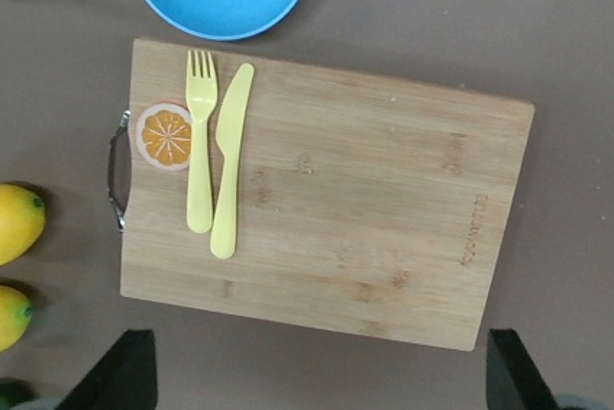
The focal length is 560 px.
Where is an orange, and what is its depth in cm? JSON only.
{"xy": [165, 123], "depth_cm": 46.1}
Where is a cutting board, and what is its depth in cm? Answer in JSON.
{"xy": [380, 180], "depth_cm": 47.3}
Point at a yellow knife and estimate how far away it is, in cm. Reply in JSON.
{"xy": [229, 131], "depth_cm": 46.2}
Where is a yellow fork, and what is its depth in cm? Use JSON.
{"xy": [200, 65], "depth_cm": 44.8}
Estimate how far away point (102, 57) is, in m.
0.464
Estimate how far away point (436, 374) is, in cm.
53.6
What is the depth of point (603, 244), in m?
0.498
